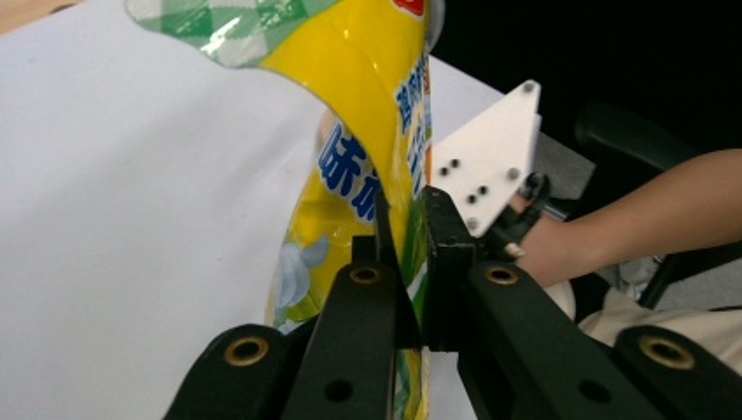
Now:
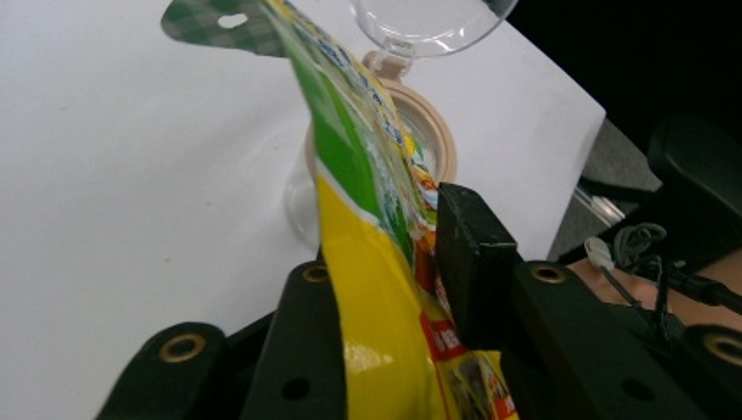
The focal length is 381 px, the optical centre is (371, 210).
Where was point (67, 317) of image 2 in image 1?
[151, 308]
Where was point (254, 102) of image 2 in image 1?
[264, 142]
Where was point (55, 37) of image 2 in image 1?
[112, 117]
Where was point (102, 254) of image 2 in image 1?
[169, 261]
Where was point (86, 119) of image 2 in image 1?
[143, 168]
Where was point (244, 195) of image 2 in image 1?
[269, 207]
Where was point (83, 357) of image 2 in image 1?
[168, 337]
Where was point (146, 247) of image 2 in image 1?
[202, 252]
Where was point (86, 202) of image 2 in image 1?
[152, 225]
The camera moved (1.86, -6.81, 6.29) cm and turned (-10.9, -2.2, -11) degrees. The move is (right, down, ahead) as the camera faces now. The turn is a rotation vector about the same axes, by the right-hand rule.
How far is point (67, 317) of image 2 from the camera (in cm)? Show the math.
Match in image 1: (151, 308)
Lens distortion: small
Corrected for the turn = (151, 308) rotated by (10.9, 2.2, 11) degrees = (167, 192)
Parallax in y = 192 - 317 = -125 px
Pixels from centre = 192 - 210 = -18 px
Depth = (focal length * move down - pixels from centre * move ahead) / parallax = (381 * (-6.81) - (-18) * 6.29) / (-125) = (-2594.61 - (-113.22)) / (-125) = -2481.39 / (-125) = 19.9 cm
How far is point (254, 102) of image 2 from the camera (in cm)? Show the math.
Match in image 1: (264, 142)
Lens distortion: small
Corrected for the turn = (264, 142) rotated by (10.9, 2.2, 11) degrees = (297, 46)
Parallax in y = 46 - 102 = -56 px
Pixels from centre = 46 - 210 = -164 px
Depth = (focal length * move down - pixels from centre * move ahead) / parallax = (381 * (-6.81) - (-164) * 6.29) / (-56) = (-2594.61 - (-1031.56)) / (-56) = -1563.05 / (-56) = 27.9 cm
